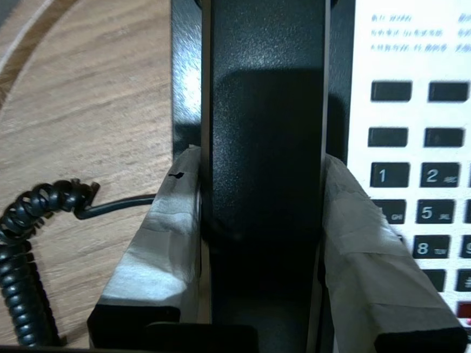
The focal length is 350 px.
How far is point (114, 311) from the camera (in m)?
0.073
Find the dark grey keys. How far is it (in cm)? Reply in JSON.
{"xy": [440, 175], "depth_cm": 13.8}
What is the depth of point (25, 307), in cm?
17.0
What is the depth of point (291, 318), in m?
0.119
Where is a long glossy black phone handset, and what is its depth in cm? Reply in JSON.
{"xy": [265, 113], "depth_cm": 11.1}
